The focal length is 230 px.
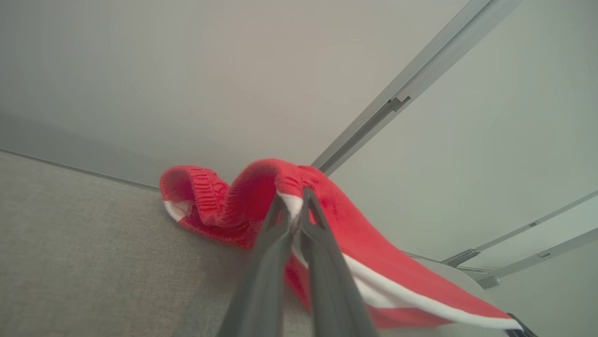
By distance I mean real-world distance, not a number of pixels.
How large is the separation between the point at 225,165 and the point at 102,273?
13.40 inches

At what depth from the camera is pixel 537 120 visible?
495mm

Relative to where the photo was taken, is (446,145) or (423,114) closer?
(423,114)

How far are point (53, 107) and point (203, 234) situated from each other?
0.325 meters

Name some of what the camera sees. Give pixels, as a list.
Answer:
- red garment (212, 206)

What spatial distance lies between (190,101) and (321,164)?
0.934ft

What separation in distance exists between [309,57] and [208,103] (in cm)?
16.5

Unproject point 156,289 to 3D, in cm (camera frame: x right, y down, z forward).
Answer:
(-8.4, 6.5, 13.2)

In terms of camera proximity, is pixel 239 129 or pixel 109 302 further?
pixel 239 129

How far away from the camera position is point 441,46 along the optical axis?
35.1 cm

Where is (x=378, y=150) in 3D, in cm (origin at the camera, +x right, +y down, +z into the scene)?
(17.6, -6.5, 50.6)

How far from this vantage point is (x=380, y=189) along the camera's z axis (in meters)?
0.622

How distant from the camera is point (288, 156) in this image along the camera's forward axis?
18.46 inches

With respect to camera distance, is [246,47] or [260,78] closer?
[246,47]

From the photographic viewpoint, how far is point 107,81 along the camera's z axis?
29.1cm

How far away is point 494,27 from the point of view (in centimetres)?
33.8

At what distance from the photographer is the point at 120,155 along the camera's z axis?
0.381 meters

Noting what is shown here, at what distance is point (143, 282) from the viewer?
0.131 metres
